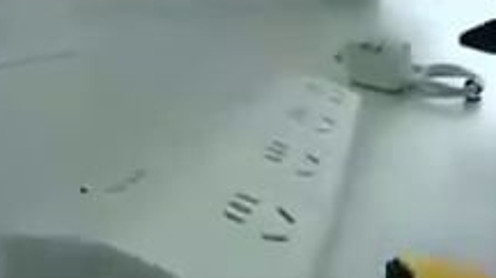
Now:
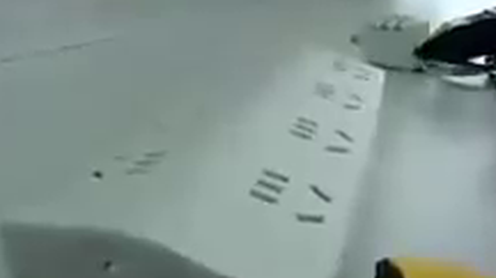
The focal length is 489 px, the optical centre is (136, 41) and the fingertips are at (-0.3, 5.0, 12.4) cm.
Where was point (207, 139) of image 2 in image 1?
[185, 158]
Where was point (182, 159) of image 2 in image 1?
[162, 178]
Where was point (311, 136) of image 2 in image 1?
[282, 159]
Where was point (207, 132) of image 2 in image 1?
[186, 151]
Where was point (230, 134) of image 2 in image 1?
[208, 154]
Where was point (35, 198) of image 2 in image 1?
[24, 210]
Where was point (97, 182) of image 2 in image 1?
[83, 197]
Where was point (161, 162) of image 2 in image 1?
[143, 180]
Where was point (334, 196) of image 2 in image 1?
[298, 218]
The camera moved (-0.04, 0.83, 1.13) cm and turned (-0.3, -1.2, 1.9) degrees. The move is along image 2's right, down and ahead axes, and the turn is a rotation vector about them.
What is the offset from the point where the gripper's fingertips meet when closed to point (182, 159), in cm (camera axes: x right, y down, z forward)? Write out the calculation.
Match in image 1: (162, 178)
Lens distortion: too large to triangulate
Depth ≈ 14.6 cm
Right of the camera = (x − centre x) × depth / focal length = (182 − 136) × 14.6 / 489 = 1.4 cm
Down from the camera = (y − centre y) × depth / focal length = (159 − 41) × 14.6 / 489 = 3.5 cm
Offset = (right, down, depth) − fingertips = (1.4, 3.5, 14.6) − (-0.3, 5.0, 12.4) = (1.7, -1.5, 2.2) cm
Between the fingers? no
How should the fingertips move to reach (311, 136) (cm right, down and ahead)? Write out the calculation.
Match in image 1: (282, 159)
Lens distortion: significant, but it mostly cancels in the depth
Corrected for the turn = (282, 159) rotated by (0.3, 1.2, -1.9) degrees = (297, 152)
Disparity in y = 152 − 136 = 16 px
Pixels from centre = 152 − 41 = 111 px
Depth = (focal length × move down − pixels from centre × move ahead) / disparity = (489 × 0.83 − 111 × 1.13) / 16 = (405.87 − 125.43) / 16 = 280.44 / 16 = 17.5 cm
Right of the camera ≈ 6.7 cm
Down from the camera ≈ 3.6 cm
Offset = (right, down, depth) − fingertips = (6.7, 3.6, 17.5) − (-0.3, 5.0, 12.4) = (7.0, -1.4, 5.1) cm
Between the fingers? no
